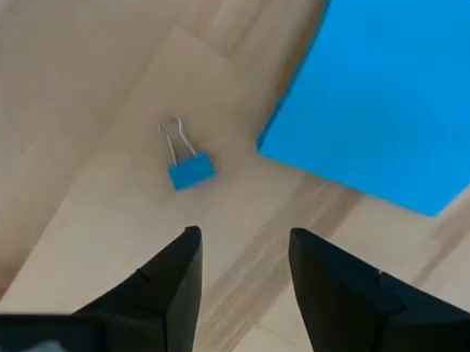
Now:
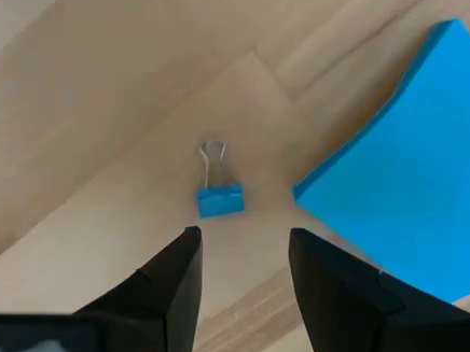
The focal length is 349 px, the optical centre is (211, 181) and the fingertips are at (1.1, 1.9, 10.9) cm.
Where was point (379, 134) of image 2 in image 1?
[314, 67]
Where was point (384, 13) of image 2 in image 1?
out of view
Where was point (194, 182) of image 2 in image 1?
[162, 159]
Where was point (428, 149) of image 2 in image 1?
[366, 69]
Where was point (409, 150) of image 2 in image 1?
[347, 75]
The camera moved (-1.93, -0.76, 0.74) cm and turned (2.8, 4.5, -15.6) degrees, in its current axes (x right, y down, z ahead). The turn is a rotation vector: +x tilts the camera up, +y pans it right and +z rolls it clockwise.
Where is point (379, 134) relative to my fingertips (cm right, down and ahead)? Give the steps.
Same point in image 1: (314, 67)
Lens distortion: small
With the camera's turn undone = (314, 67) rotated by (-2.8, -4.5, 15.6) degrees = (307, 115)
Shift in x = 307 − 379 = -72 px
Pixels from centre = 307 − 211 = 96 px
Depth = (focal length × move right − pixels from centre × move ahead) / shift = (349 × (-1.93) − 96 × 0.74) / (-72) = (-673.57 − 71.04) / (-72) = -744.61 / (-72) = 10.3 cm
Right of the camera = (x − centre x) × depth / focal length = (379 − 211) × 10.3 / 349 = 5.0 cm
Down from the camera = (y − centre y) × depth / focal length = (134 − 181) × 10.3 / 349 = -1.4 cm
Offset = (right, down, depth) − fingertips = (5.0, -1.4, 10.3) − (1.1, 1.9, 10.9) = (3.9, -3.3, -0.6) cm
Would the fingertips close on that exact spot? no
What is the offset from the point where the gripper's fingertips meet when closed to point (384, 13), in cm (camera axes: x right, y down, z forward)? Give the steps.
Same point in image 1: out of view, so can't triangulate
Estimated depth ≈ 10.8 cm
Right of the camera = (x − centre x) × depth / focal length = (384 − 211) × 10.8 / 349 = 5.4 cm
Down from the camera = (y − centre y) × depth / focal length = (13 − 181) × 10.8 / 349 = -5.2 cm
Offset = (right, down, depth) − fingertips = (5.4, -5.2, 10.8) − (1.1, 1.9, 10.9) = (4.3, -7.1, -0.1) cm
Would the fingertips close on that exact spot? no
